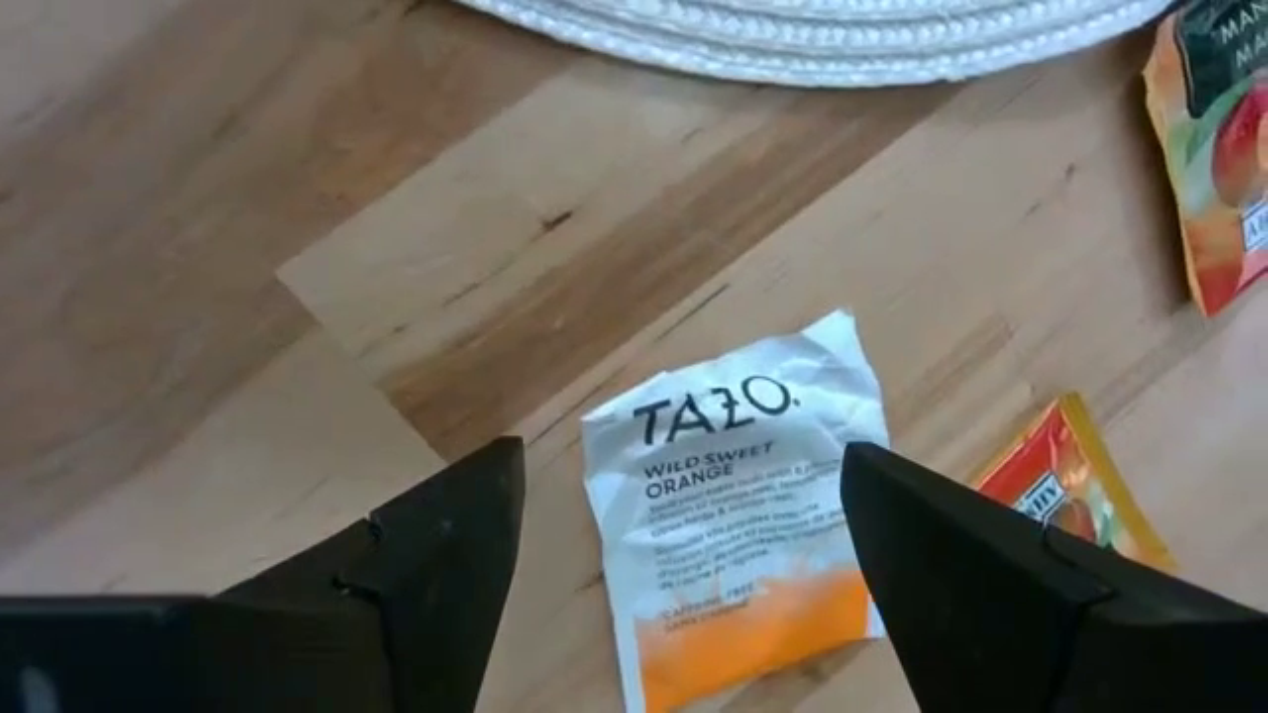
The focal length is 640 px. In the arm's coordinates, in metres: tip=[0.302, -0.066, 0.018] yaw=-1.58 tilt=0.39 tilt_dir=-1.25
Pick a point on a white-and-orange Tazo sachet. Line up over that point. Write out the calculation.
White-and-orange Tazo sachet: at (743, 521)
Going straight down, the gripper lands at: (666, 446)
Offset right in the picture ≈ 0.017 m
Offset up in the picture ≈ -0.019 m
Picture right, in the arm's axes = (cos(yaw), sin(yaw)) = (cos(-1.58), sin(-1.58)) = (-0.009, -1.000)
Picture up, in the arm's axes = (-sin(yaw), cos(yaw)) = (1.000, -0.009)
Move = offset right * picture right + offset up * picture up = 0.017 * (-0.009, -1.000) + (-0.019) * (1.000, -0.009) = (-0.019, -0.017) m
Goal = tip + move = (0.302, -0.066) + (-0.019, -0.017) = (0.283, -0.083) m
Distance to move = sqrt((-0.019)^2 + (-0.017)^2) = 0.025 m
Lined up before moving (within 0.02 m)? 0.025 >= 0.02, so no
